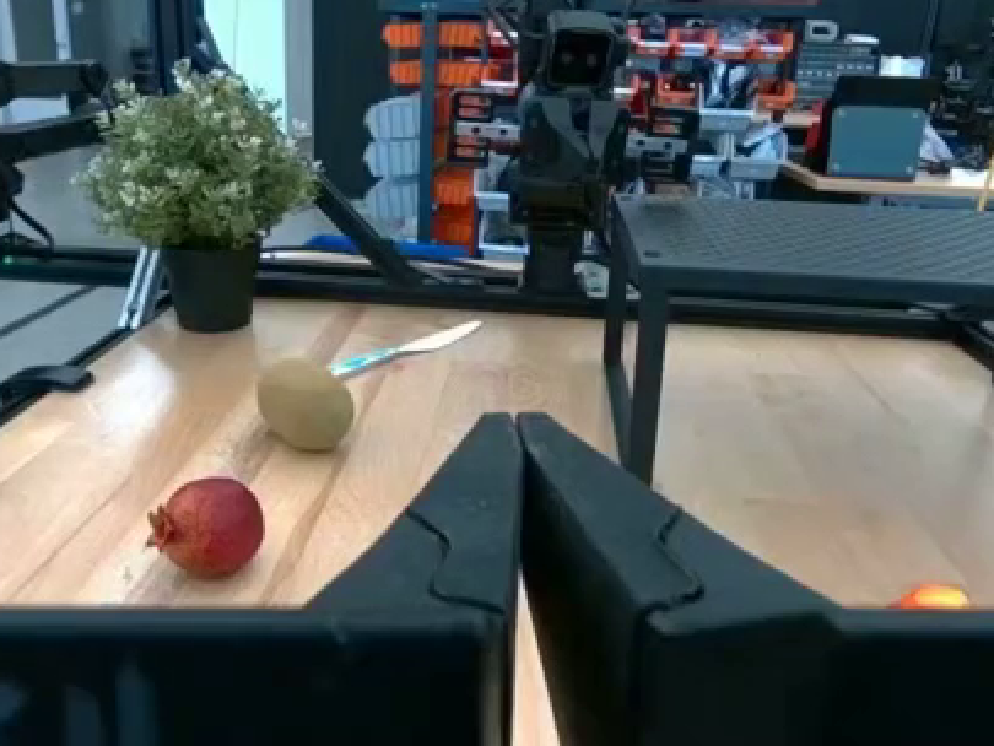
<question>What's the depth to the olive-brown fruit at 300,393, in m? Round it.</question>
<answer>About 0.49 meters.</answer>
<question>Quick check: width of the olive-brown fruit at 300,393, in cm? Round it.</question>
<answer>Around 6 centimeters across.</answer>
